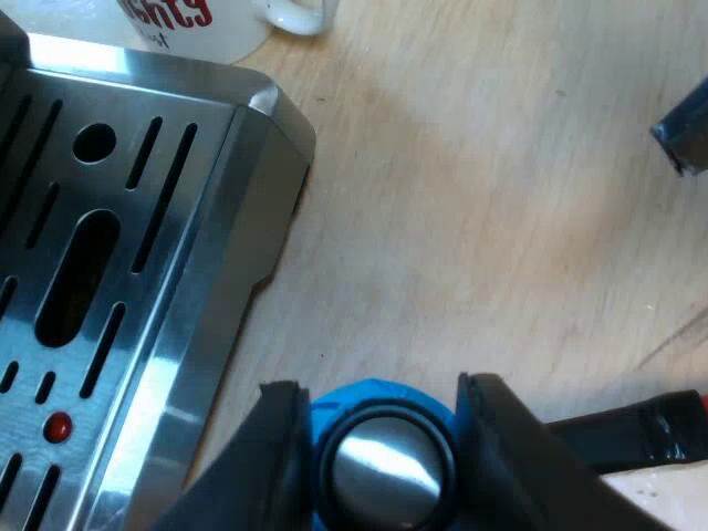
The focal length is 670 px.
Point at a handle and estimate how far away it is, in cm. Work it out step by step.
Position in the image: (289, 19)
Edges: (266, 17), (332, 17)
Span in pixels = 332 - 266 = 66 px
True span ≈ 3.4 cm
Depth = focal length · true span / span in pixels = 670 · 3.4 / 66 = 34.5 cm
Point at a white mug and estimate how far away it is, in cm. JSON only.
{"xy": [212, 30], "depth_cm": 33.2}
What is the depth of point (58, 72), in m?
0.30
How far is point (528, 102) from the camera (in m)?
0.33
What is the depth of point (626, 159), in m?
0.31
